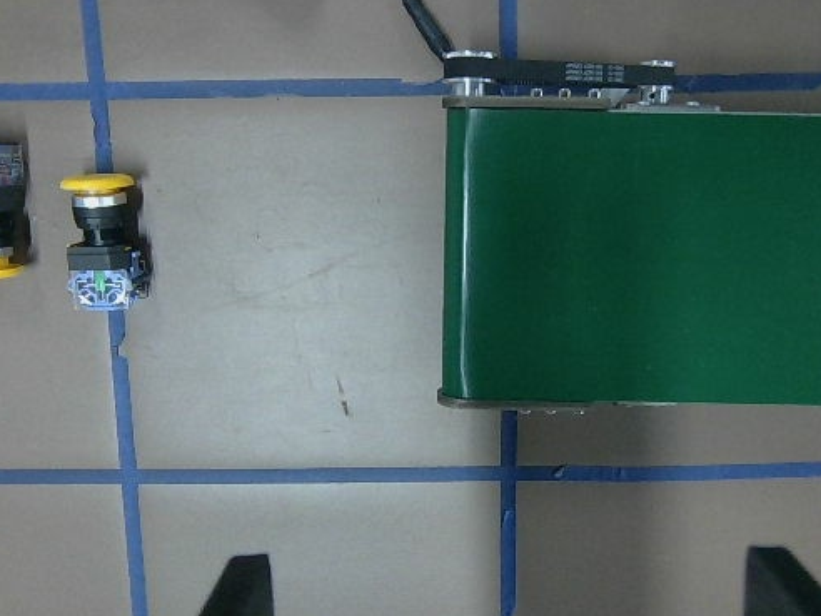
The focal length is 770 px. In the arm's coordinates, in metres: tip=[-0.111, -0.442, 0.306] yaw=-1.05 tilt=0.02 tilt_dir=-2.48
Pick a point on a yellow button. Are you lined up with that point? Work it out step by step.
Yellow button: pixel (104, 241)
Going straight down, the gripper lands at: (467, 338)
Offset right in the image ≈ -0.204 m
Offset up in the image ≈ 0.051 m
Image right, in the arm's axes = (cos(yaw), sin(yaw)) = (cos(-1.05), sin(-1.05)) = (0.498, -0.867)
Image up, in the arm's axes = (-sin(yaw), cos(yaw)) = (0.867, 0.498)
Move = offset right × image right + offset up × image up = -0.204 × (0.498, -0.867) + 0.051 × (0.867, 0.498) = (-0.057, 0.202) m
Target = tip + move = (-0.111, -0.442) + (-0.057, 0.202) = (-0.168, -0.240) m
Length of the move = √((-0.057)² + 0.202²) = 0.210 m
Lined up (within 0.02 m)? 0.210 ≥ 0.02, so no
